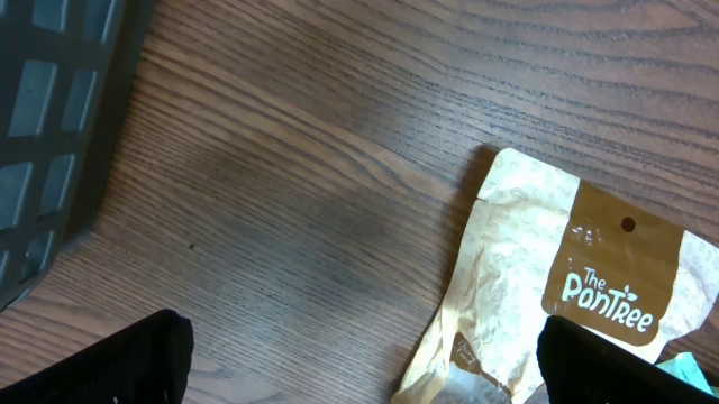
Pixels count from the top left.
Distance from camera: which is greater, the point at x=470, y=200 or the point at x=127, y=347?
The point at x=470, y=200
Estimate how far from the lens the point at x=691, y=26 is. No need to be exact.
181 mm
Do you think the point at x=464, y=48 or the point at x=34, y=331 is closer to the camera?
The point at x=464, y=48
